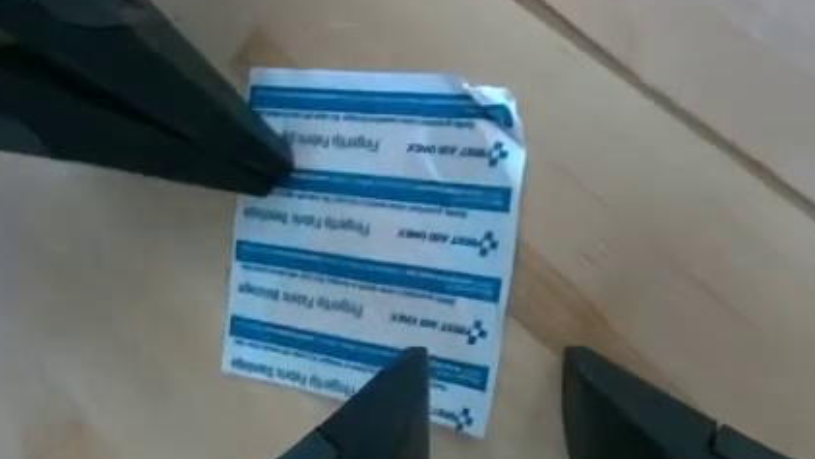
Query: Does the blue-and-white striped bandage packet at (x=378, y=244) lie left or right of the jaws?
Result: left
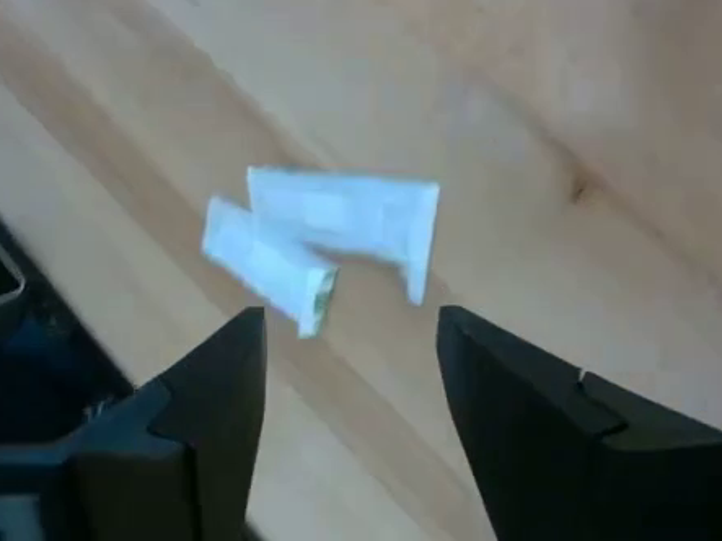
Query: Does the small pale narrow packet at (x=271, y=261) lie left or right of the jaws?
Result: left
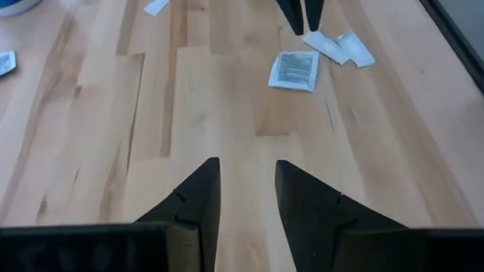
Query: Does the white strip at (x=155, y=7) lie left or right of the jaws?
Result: left
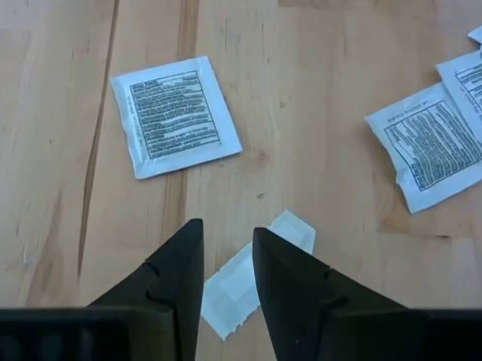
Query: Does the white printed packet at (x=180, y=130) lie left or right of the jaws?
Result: left
